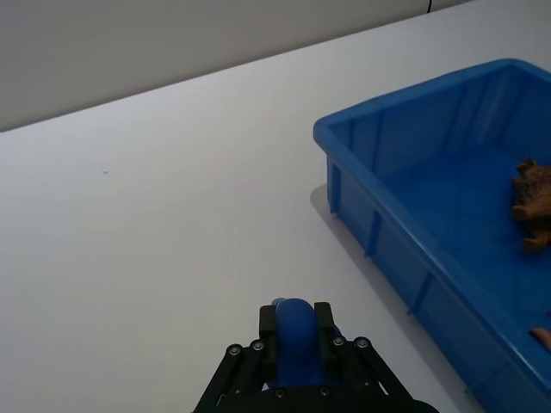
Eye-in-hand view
Operator: What's the distance to pixel (337, 180) from the camera position in m? Answer in JSON.
Robot: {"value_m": 0.230}
Operator: Which is farther from the spot the photo was taken from, pixel (419, 33) or pixel (390, 209)? Answer in JSON.
Robot: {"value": "pixel (419, 33)"}
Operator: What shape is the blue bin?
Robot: Rectangular with rounded corners
Operator: Which is more close to camera, pixel (235, 228) or the spot at (294, 343)? Answer in JSON.
Robot: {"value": "spot at (294, 343)"}
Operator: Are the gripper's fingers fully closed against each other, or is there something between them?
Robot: Something blue is between them
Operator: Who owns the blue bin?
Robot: The photo can't show who owns it.
